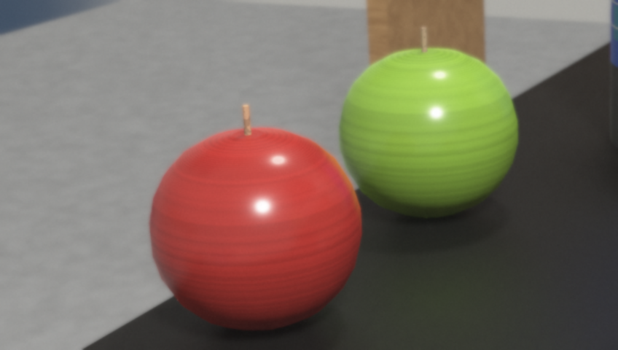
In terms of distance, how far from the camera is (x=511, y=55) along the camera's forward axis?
186.51 inches

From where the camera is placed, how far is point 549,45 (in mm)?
4841

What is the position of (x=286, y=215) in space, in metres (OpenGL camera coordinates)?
(-0.007, -0.013, -0.429)

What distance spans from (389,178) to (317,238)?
0.351 ft

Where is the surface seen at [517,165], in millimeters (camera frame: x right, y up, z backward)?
(98, 4, -622)

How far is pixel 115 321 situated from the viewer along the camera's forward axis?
2.711 meters

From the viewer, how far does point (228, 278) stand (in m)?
0.430

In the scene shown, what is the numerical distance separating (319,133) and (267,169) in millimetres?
3499

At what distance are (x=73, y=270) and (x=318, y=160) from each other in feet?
8.591

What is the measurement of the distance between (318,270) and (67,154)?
3.533 m

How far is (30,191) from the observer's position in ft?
11.735

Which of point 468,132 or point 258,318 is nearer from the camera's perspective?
point 258,318

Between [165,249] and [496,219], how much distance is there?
171 millimetres

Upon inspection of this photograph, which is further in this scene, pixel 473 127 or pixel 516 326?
pixel 473 127

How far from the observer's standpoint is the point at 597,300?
47.0cm

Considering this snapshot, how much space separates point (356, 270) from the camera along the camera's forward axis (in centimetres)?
51.1

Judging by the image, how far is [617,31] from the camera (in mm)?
622

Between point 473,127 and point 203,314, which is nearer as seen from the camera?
point 203,314

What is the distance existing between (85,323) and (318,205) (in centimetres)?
234.0

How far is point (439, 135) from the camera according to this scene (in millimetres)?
523

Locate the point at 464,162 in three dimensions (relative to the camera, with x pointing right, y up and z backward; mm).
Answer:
(62, 5, -528)
